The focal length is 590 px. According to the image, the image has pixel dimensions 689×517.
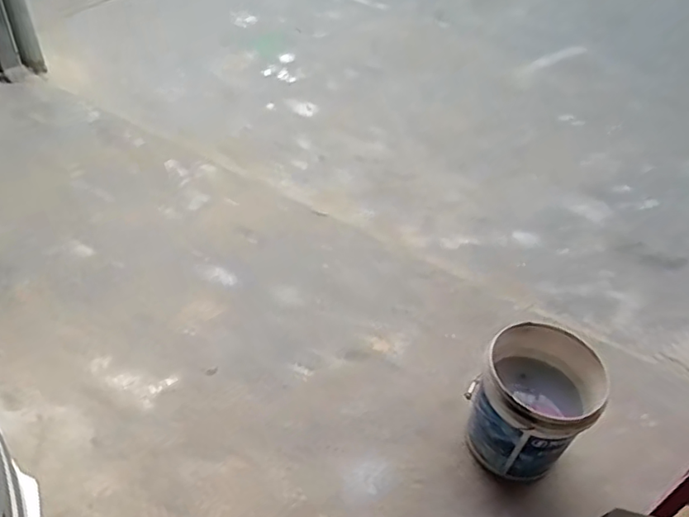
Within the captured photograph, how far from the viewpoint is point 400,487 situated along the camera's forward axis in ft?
5.06

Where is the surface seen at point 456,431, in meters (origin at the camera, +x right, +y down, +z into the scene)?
(0.315, 0.488, 1.650)

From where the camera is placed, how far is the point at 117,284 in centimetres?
197.9

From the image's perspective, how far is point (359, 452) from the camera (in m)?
1.60

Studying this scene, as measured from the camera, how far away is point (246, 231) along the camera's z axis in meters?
2.08

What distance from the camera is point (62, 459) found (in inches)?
60.03

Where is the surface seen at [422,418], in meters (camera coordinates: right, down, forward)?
(0.224, 0.459, 1.683)

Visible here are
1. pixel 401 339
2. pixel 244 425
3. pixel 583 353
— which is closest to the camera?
pixel 583 353

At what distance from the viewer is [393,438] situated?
164.1 cm

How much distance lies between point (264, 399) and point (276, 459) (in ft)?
0.57

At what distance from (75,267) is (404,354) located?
1139 mm

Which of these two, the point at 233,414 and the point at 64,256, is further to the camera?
the point at 64,256

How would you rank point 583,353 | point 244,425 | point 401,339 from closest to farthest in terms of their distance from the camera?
1. point 583,353
2. point 244,425
3. point 401,339

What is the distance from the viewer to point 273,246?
6.640ft

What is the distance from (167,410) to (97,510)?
11.78 inches

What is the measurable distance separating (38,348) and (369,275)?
3.464 feet

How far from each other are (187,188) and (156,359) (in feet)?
2.31

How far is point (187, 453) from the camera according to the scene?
5.111 ft

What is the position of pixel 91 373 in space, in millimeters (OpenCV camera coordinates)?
(-750, 341, 1734)

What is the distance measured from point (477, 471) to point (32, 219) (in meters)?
1.73

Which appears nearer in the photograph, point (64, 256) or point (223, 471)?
point (223, 471)

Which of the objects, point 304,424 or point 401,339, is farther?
point 401,339

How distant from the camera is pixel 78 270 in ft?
6.48
